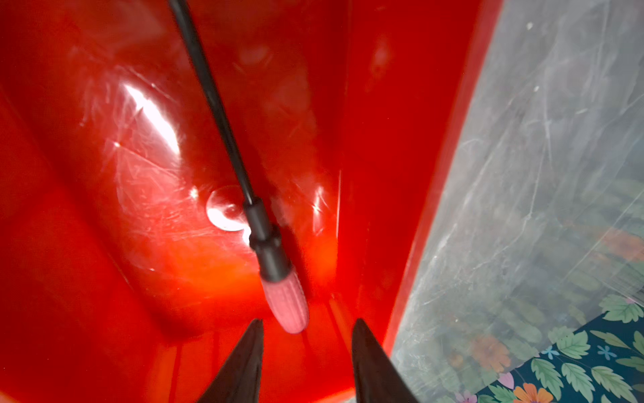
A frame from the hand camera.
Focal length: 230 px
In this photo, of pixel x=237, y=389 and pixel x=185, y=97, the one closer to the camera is pixel x=237, y=389.
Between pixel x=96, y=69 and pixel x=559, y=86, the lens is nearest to pixel x=96, y=69.
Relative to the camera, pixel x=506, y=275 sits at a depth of 26.9 cm.
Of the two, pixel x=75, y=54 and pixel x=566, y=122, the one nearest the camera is pixel x=75, y=54.
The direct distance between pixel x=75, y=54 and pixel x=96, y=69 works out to 0.5 cm.
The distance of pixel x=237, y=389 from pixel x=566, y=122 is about 25.5 cm.
